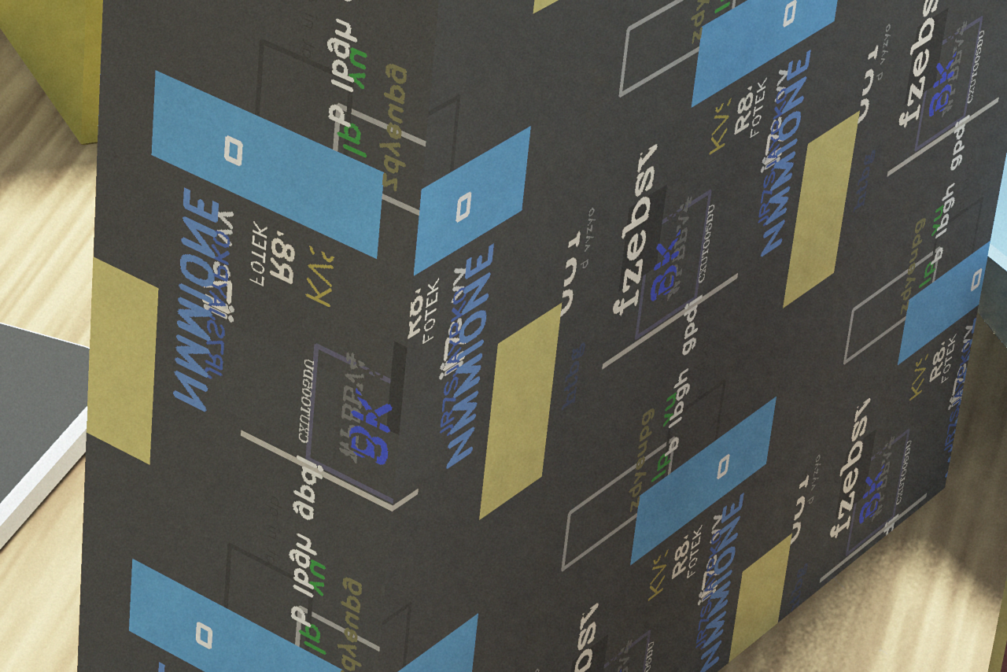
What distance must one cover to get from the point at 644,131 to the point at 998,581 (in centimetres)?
16.2

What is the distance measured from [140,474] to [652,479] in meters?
0.08

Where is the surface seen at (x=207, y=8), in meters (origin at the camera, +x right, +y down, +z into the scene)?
(-0.040, -0.044, 0.498)

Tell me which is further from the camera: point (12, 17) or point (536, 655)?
point (12, 17)

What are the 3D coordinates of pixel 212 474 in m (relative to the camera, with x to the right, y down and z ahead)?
(-0.042, 0.020, 0.533)

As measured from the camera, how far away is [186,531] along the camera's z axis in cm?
54.1

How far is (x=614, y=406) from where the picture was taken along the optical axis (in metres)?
0.56

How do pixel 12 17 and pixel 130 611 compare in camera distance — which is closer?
pixel 130 611

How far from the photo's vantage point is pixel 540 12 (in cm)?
49.5

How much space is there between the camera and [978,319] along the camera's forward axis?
737mm

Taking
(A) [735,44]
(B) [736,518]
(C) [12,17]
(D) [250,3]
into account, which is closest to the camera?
(D) [250,3]

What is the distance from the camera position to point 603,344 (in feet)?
1.80

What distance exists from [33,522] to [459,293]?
16.7 centimetres

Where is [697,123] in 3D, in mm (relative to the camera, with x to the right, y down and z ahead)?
(28, -31, 545)

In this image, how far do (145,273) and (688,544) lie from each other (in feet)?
0.38

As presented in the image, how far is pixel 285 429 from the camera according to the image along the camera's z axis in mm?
520

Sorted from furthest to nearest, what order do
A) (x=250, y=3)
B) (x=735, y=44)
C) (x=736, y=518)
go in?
(x=736, y=518) > (x=735, y=44) > (x=250, y=3)

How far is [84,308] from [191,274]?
7.65 inches

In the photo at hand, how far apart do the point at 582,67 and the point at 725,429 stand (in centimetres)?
10.2

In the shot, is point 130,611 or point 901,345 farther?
point 901,345

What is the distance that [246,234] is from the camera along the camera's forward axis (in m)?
0.51

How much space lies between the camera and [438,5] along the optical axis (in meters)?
0.47

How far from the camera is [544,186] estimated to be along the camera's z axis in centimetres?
51.4
